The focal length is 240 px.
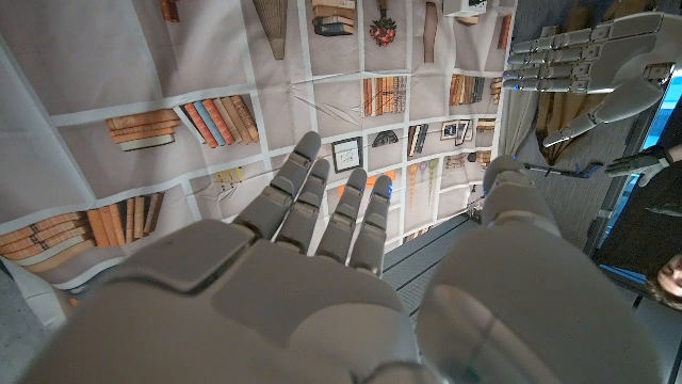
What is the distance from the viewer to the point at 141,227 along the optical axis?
558mm

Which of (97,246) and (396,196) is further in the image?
(396,196)

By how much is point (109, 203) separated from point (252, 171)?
29.8 centimetres

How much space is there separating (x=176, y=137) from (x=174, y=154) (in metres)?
0.04

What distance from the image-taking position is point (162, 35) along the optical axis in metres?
0.46

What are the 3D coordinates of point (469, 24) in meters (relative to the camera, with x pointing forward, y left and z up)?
(0.875, -0.459, 0.602)

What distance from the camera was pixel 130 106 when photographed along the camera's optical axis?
0.47 metres

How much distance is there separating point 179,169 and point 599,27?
79.1cm

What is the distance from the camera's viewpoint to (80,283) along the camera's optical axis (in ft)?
1.69

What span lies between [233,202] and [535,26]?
1994 mm

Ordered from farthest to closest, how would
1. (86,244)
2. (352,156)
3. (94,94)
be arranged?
(352,156) → (86,244) → (94,94)

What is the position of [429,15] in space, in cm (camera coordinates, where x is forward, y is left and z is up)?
(76.0, -27.2, 54.8)

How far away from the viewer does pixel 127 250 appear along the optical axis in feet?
1.85

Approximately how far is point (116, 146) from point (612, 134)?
7.855 ft

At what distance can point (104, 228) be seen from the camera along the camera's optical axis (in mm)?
525

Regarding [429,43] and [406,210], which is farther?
[406,210]

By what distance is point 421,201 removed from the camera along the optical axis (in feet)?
3.38

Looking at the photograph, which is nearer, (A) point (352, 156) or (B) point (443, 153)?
(A) point (352, 156)

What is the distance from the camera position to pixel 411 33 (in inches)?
29.36

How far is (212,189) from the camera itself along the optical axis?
602 mm

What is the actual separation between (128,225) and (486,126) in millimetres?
1314

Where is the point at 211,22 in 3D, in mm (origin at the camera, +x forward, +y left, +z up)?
(487, 275, 337)

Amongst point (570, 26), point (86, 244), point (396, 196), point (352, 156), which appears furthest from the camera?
point (570, 26)
